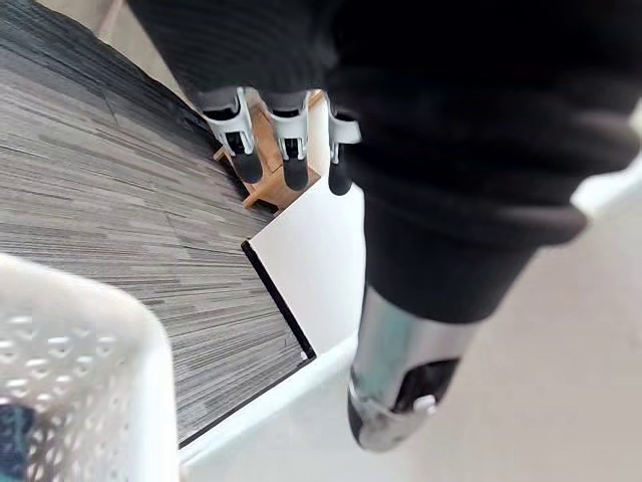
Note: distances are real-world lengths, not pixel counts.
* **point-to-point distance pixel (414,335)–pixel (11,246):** 911 mm
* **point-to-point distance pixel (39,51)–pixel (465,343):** 1655 mm
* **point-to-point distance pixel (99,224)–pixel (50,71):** 681 mm
